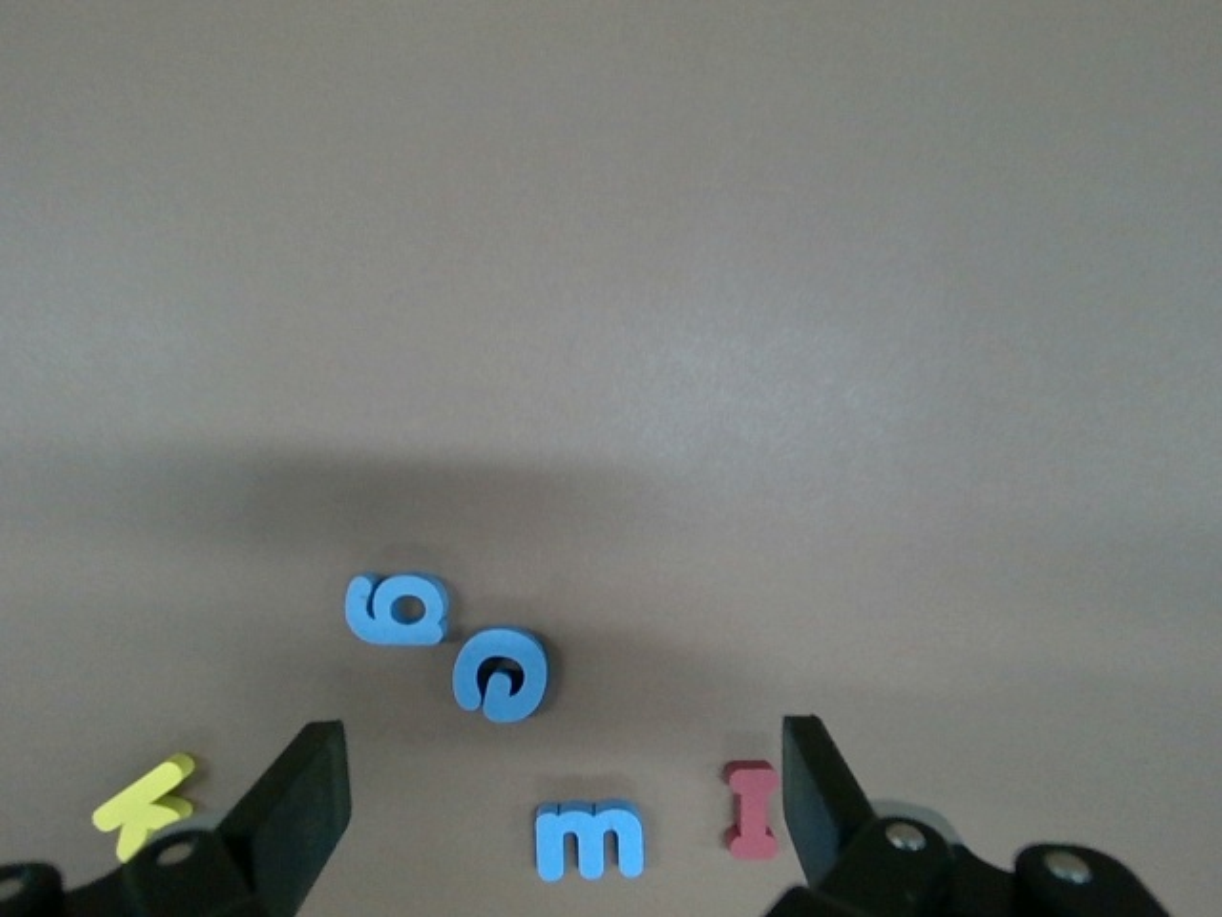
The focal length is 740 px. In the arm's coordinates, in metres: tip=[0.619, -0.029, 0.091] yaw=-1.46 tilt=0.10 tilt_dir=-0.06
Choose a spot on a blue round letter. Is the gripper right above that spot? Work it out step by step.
Blue round letter: pixel (503, 675)
Spot straight below the gripper: (577, 630)
Gap right in the picture ~ -0.025 m
Gap up in the picture ~ -0.013 m
Picture right, in the arm's axes = (cos(yaw), sin(yaw)) = (cos(-1.46), sin(-1.46)) = (0.111, -0.994)
Picture up, in the arm's axes = (-sin(yaw), cos(yaw)) = (0.994, 0.111)
Move = gap right * picture right + gap up * picture up = -0.025 * (0.111, -0.994) + (-0.013) * (0.994, 0.111) = (-0.016, 0.023) m
Goal = tip + move = (0.619, -0.029) + (-0.016, 0.023) = (0.603, -0.006) m
Distance to move = sqrt((-0.016)**2 + 0.023**2) = 0.028 m
Lined up (within 0.02 m)? 0.028 >= 0.02, so no
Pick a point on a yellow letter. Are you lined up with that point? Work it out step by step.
Yellow letter: pixel (144, 805)
Spot straight below the gripper: (577, 630)
Gap right in the picture ~ -0.145 m
Gap up in the picture ~ -0.054 m
Picture right, in the arm's axes = (cos(yaw), sin(yaw)) = (cos(-1.46), sin(-1.46)) = (0.111, -0.994)
Picture up, in the arm's axes = (-sin(yaw), cos(yaw)) = (0.994, 0.111)
Move = gap right * picture right + gap up * picture up = -0.145 * (0.111, -0.994) + (-0.054) * (0.994, 0.111) = (-0.070, 0.138) m
Goal = tip + move = (0.619, -0.029) + (-0.070, 0.138) = (0.549, 0.109) m
Distance to move = sqrt((-0.070)**2 + 0.138**2) = 0.155 m
Lined up (within 0.02 m)? 0.155 >= 0.02, so no
